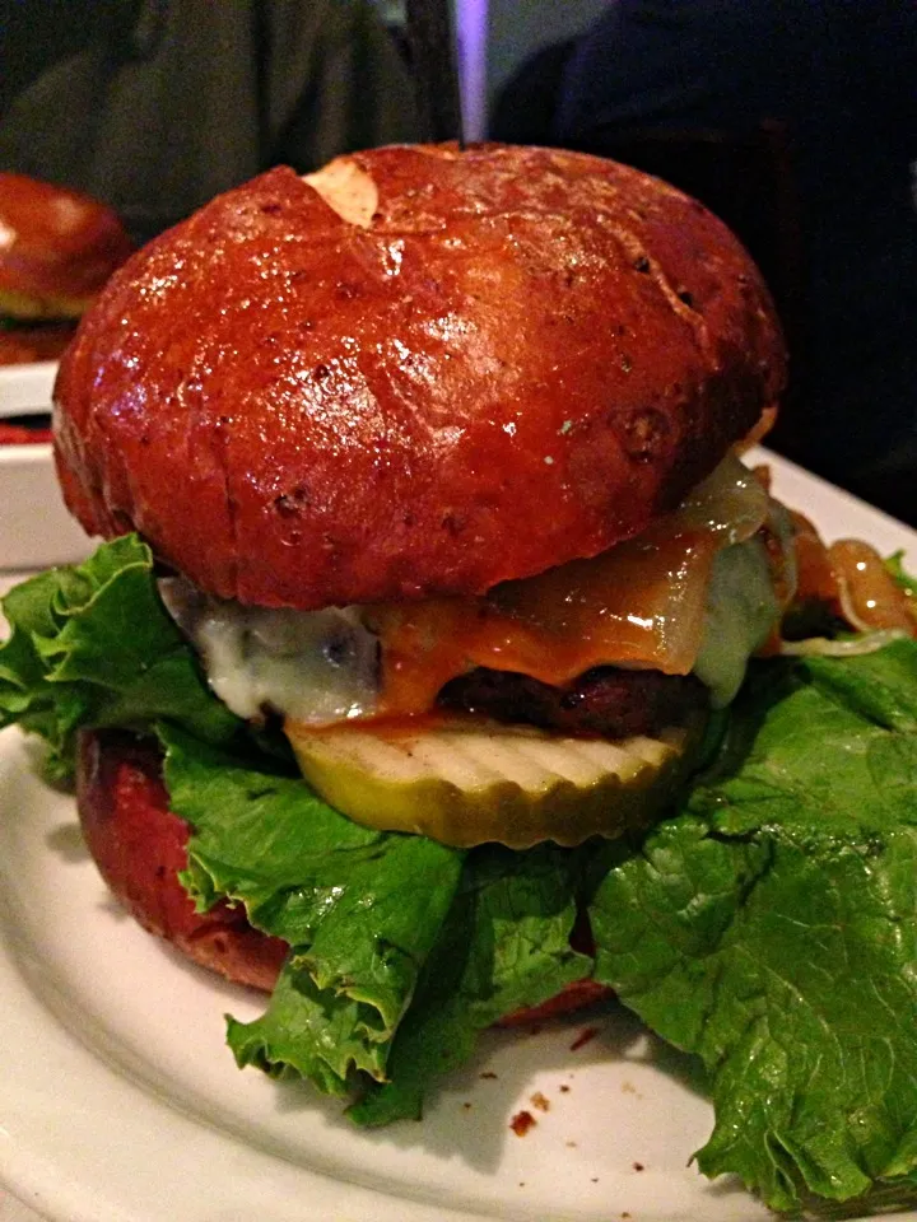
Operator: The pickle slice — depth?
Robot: Roughly 24.3 centimetres.
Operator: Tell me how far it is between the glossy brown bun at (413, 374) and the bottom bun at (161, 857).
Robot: Just about 9.0 centimetres.
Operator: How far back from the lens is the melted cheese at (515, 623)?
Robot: Approximately 24.7 centimetres.
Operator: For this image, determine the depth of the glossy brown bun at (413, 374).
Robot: About 23.1 centimetres from the camera.
